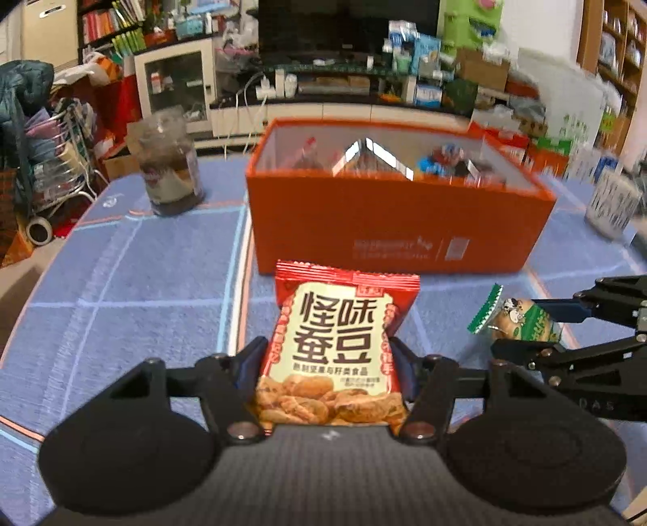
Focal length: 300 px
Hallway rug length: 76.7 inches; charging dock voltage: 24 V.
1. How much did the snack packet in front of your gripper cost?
I can't tell what it cost, because no price can be seen in the photo.
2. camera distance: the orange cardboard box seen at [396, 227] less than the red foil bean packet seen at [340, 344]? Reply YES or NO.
NO
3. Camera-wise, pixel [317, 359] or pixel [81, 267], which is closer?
pixel [317, 359]
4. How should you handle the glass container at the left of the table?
Grip it gently but securely around its body and keep it upright, since glass can break if squeezed too hard or dropped.
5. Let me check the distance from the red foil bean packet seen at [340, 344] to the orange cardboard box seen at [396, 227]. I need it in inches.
around 5.5 in
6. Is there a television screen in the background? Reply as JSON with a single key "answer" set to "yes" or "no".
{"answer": "yes"}
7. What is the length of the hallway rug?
The hallway rug is 76.7 inches long.
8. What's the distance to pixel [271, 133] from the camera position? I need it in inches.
around 12.6 in
